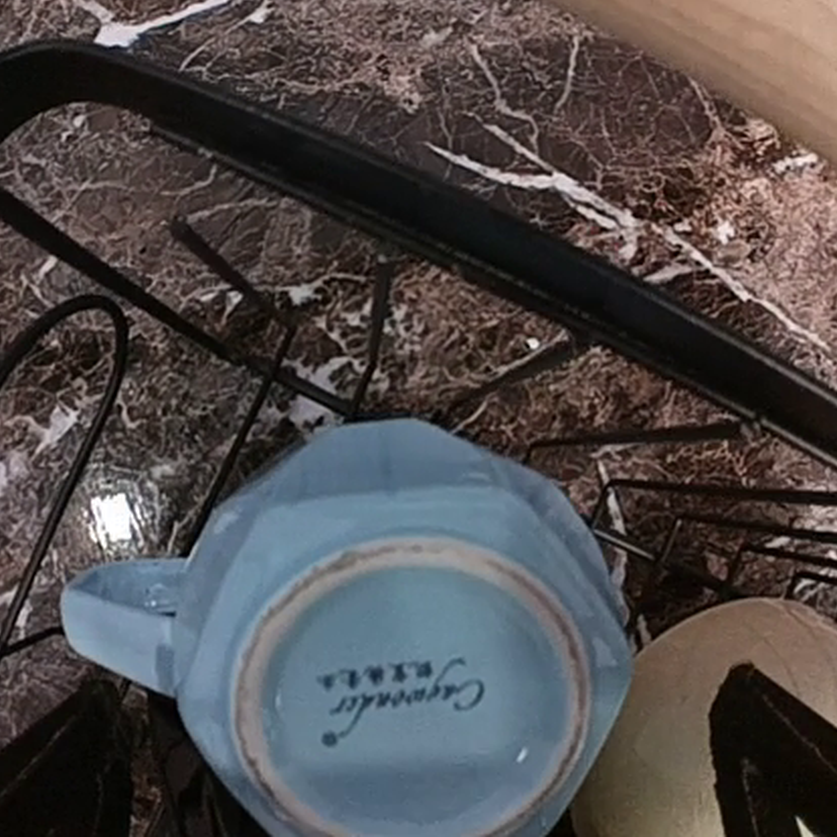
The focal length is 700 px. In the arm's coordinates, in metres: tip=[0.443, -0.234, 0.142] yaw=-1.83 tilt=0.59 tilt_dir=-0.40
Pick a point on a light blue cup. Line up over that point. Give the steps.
Light blue cup: at (387, 643)
Spot straight below the gripper: (424, 721)
Offset right in the picture ≈ -0.006 m
Offset up in the picture ≈ 0.016 m
Picture right, in the arm's axes = (cos(yaw), sin(yaw)) = (cos(-1.83), sin(-1.83)) = (-0.256, -0.967)
Picture up, in the arm's axes = (-sin(yaw), cos(yaw)) = (0.967, -0.256)
Move = offset right × picture right + offset up × picture up = -0.006 × (-0.256, -0.967) + 0.016 × (0.967, -0.256) = (0.017, 0.002) m
New position = tip + move = (0.443, -0.234) + (0.017, 0.002) = (0.460, -0.232) m
Distance to move = √(0.017² + 0.002²) = 0.017 m
Lined up before moving (within 0.02 m)? 0.017 < 0.02, so yes
